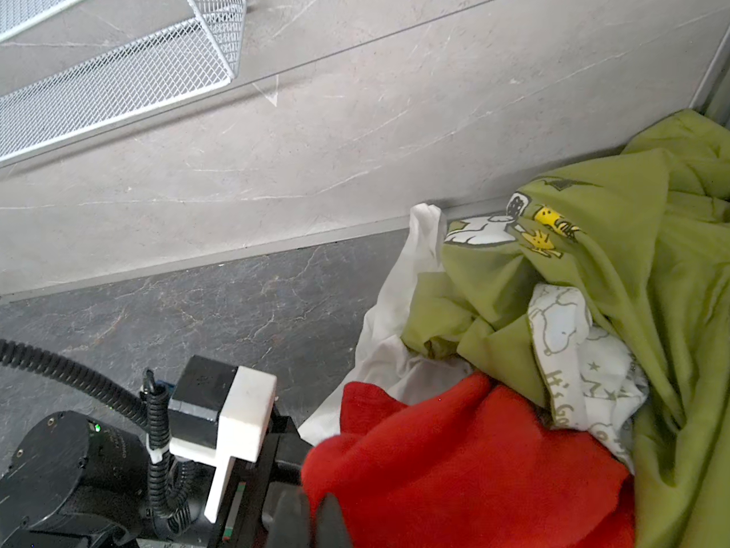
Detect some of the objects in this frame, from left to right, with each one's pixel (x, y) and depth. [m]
1. white cloth: [382, 359]; 0.420 m
2. white cloth: [595, 384]; 0.263 m

